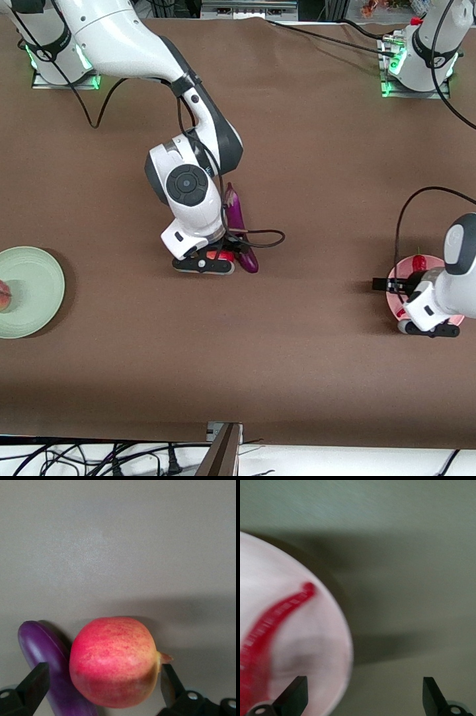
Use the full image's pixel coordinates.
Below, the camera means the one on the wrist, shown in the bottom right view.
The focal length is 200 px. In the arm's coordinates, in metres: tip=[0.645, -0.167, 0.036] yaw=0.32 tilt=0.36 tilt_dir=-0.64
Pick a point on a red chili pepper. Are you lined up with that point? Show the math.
Red chili pepper: at (262, 639)
Where the gripper would land: (359, 651)
Offset right in the image: about -0.080 m
Offset up in the image: about 0.033 m
Image right, in the arm's axes = (cos(yaw), sin(yaw)) = (cos(0.32), sin(0.32)) = (0.949, 0.315)
Image up, in the arm's axes = (-sin(yaw), cos(yaw)) = (-0.315, 0.949)
Move = offset right * image right + offset up * image up = -0.080 * (0.949, 0.315) + 0.033 * (-0.315, 0.949) = (-0.086, 0.006) m
New position = tip + move = (0.645, -0.167) + (-0.086, 0.006) = (0.559, -0.161) m
Distance to move = sqrt((-0.086)^2 + 0.006^2) = 0.086 m
Lined up (within 0.02 m)? 0.086 >= 0.02, so no
